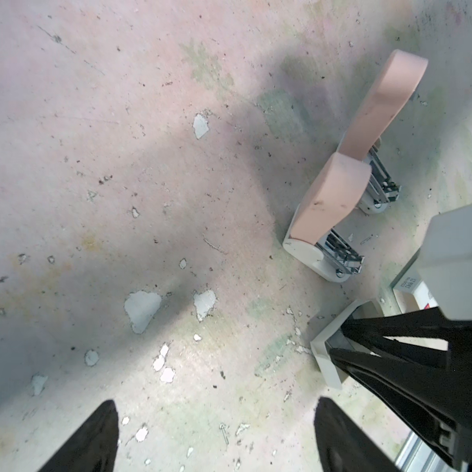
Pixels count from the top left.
Q: To push the pink stapler off the nearer of the photo's left and right edges, which side of it do I poke, left or right?
A: left
Q: Which way, left or right, should the robot turn its wrist to bring the pink stapler to the middle of the picture?
A: right
